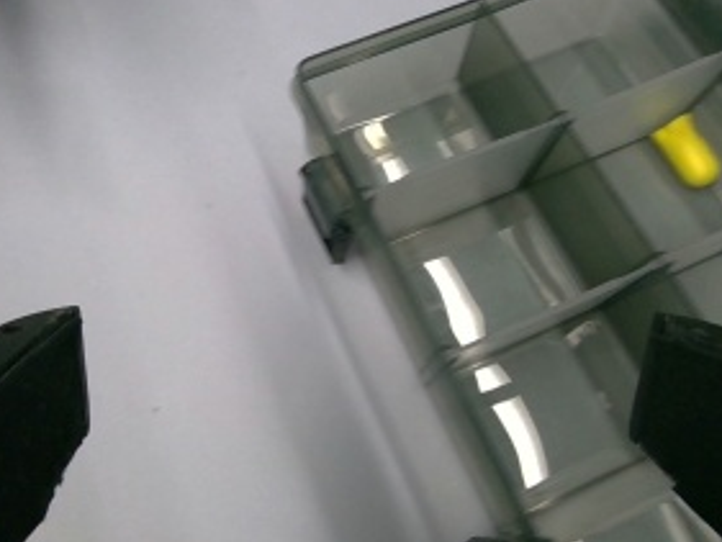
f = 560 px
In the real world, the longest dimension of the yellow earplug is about 2.4 cm.
